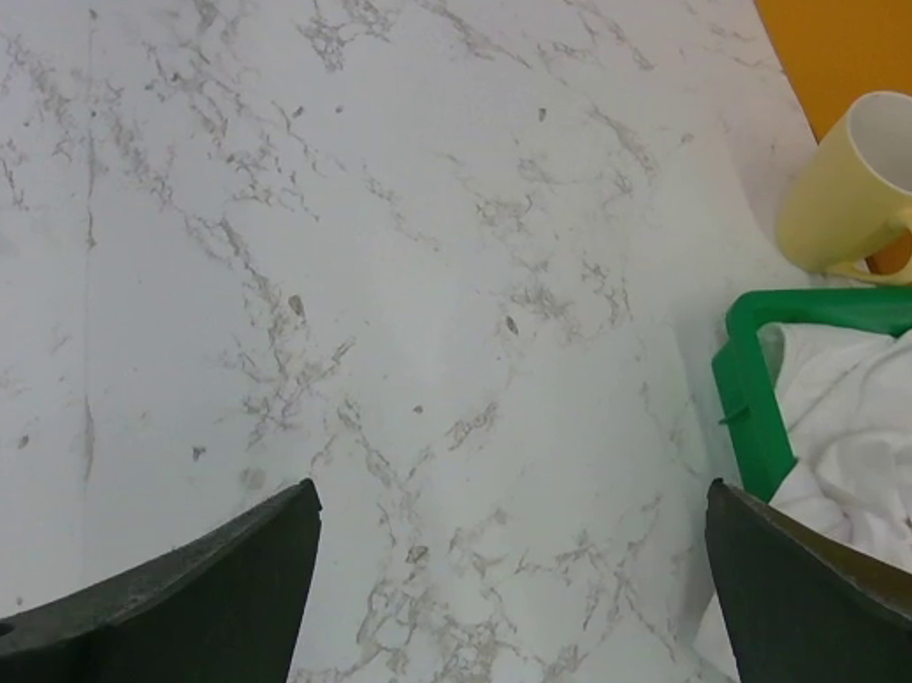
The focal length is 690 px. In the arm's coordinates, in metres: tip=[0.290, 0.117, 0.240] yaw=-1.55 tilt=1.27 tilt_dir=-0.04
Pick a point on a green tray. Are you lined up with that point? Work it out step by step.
Green tray: at (875, 309)
Where the gripper would land if lowered straight down: (441, 614)
Gap right in the image ≈ 0.257 m
Gap up in the image ≈ 0.177 m
Image right, in the arm's axes = (cos(yaw), sin(yaw)) = (cos(-1.55), sin(-1.55)) = (0.021, -1.000)
Image up, in the arm's axes = (-sin(yaw), cos(yaw)) = (1.000, 0.021)
Move = gap right × image right + gap up × image up = 0.257 × (0.021, -1.000) + 0.177 × (1.000, 0.021) = (0.182, -0.253) m
New position = tip + move = (0.290, 0.117) + (0.182, -0.253) = (0.472, -0.136) m
Distance to move = √(0.182² + (-0.253)²) = 0.312 m
Lined up (within 0.02 m)? 0.312 ≥ 0.02, so no
